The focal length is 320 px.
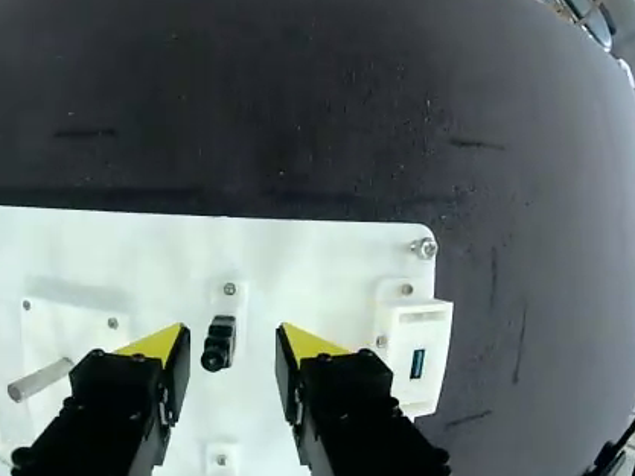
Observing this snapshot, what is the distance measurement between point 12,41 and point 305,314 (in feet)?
0.85

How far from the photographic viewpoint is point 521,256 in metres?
0.17

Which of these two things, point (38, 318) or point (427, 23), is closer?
point (38, 318)

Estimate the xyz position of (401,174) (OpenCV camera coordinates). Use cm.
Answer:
(4.2, -3.1, 15.5)

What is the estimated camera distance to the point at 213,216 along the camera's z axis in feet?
0.42

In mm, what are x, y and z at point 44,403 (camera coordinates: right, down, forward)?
(-129, 90, 103)

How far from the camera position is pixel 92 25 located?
0.415ft

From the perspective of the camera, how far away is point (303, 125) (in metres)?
0.15

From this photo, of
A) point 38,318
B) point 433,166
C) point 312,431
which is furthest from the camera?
point 433,166

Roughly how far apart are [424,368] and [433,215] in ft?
0.25

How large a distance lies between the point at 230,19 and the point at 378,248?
0.470ft

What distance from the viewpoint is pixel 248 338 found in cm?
12.9

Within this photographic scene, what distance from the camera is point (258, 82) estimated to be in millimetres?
144

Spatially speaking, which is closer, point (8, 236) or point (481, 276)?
point (8, 236)

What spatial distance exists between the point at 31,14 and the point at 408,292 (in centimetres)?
29.8

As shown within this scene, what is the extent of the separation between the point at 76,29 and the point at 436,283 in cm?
25.5

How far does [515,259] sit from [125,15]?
273 millimetres

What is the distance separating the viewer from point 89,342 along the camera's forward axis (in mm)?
110

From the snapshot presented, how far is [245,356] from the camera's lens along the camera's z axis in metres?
0.13

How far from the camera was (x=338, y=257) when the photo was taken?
0.453 feet

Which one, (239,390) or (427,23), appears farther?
(427,23)

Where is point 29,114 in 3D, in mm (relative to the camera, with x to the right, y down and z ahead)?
(-159, -69, 118)

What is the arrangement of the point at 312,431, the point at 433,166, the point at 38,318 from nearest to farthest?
the point at 312,431 < the point at 38,318 < the point at 433,166
